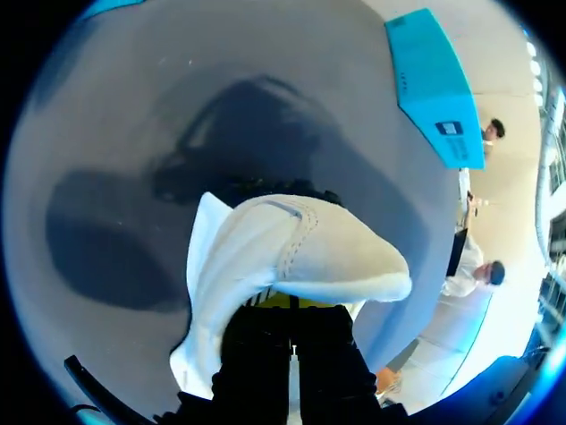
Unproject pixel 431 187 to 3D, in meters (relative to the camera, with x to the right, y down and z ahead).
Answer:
(0.338, -0.061, 0.331)

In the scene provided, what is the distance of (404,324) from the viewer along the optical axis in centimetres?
36.4

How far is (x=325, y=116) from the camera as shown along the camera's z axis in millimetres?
171

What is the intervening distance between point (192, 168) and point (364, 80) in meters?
0.24

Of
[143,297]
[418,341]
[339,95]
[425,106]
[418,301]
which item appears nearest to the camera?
[143,297]

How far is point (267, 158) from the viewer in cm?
14.8

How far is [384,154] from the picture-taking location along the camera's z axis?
0.735ft

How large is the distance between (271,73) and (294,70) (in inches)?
1.10

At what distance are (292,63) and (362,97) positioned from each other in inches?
4.14

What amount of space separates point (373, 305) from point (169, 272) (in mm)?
288

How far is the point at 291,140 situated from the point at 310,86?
68mm

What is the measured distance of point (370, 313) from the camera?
0.25m

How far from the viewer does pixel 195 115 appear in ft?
0.38

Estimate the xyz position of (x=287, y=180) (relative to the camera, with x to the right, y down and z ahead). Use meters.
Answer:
(0.004, -0.027, 0.159)

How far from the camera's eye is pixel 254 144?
0.14 meters

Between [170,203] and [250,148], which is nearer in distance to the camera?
[170,203]

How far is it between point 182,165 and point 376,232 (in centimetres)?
23.4

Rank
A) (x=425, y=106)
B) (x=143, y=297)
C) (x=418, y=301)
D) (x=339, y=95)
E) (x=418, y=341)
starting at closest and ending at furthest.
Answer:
(x=143, y=297) → (x=339, y=95) → (x=425, y=106) → (x=418, y=301) → (x=418, y=341)

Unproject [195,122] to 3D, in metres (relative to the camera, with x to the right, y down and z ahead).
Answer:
(-0.066, -0.067, 0.117)

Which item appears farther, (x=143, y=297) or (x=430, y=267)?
(x=430, y=267)

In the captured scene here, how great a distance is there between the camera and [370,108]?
8.04 inches

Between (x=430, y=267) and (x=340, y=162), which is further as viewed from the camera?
(x=430, y=267)

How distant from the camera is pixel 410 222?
28.3 cm
